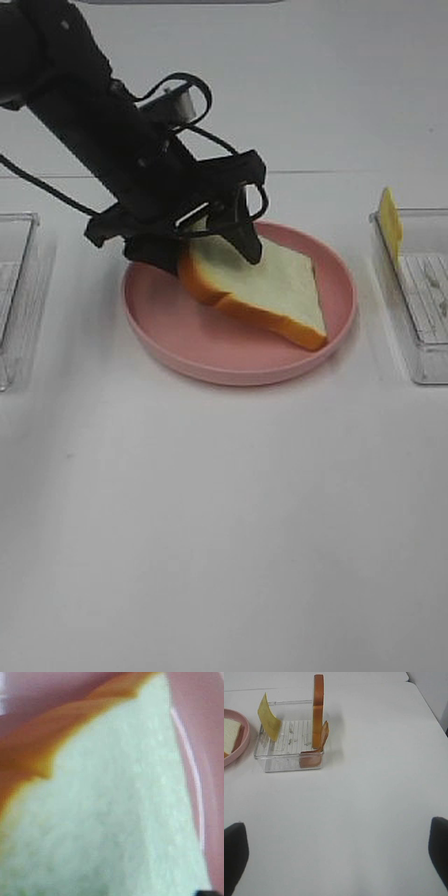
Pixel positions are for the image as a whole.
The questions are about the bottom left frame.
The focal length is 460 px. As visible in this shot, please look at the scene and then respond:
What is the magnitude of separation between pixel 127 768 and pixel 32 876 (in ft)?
0.174

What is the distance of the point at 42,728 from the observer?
104mm

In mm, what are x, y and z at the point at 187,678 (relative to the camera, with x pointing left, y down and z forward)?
(-30, -42, 189)

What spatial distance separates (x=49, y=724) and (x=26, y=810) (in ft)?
0.111

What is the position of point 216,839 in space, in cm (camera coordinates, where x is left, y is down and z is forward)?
(-4.8, 2.6, 21.8)

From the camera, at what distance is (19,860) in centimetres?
7.5

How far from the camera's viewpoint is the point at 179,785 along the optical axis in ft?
0.537

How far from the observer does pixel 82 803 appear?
0.096 m

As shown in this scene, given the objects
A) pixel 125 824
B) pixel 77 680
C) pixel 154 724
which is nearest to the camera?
pixel 125 824

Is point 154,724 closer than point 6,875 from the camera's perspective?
No

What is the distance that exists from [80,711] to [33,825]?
0.141ft

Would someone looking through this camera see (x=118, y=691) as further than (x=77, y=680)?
No

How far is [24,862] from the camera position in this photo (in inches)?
3.01

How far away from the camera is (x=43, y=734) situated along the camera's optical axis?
0.320 ft

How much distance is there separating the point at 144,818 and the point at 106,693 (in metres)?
0.046

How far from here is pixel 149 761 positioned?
0.139 m

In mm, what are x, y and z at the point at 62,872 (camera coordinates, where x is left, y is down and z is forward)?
(9, 17, 87)

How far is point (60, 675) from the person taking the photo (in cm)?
17.2

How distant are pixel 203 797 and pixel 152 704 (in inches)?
3.13

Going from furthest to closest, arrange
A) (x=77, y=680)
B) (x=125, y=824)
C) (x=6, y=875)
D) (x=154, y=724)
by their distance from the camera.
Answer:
(x=77, y=680)
(x=154, y=724)
(x=125, y=824)
(x=6, y=875)

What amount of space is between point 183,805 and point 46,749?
0.283 feet

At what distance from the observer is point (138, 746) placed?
0.133m

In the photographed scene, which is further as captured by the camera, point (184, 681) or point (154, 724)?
point (184, 681)
